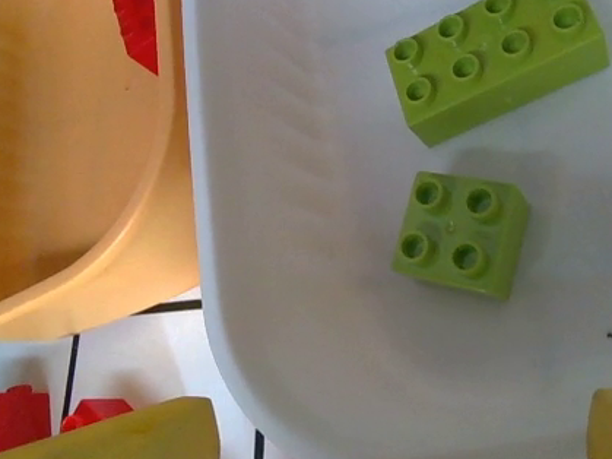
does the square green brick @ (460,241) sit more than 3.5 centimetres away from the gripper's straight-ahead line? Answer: No
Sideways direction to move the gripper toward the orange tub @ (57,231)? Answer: left
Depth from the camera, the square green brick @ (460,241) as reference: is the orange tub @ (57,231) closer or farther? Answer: farther
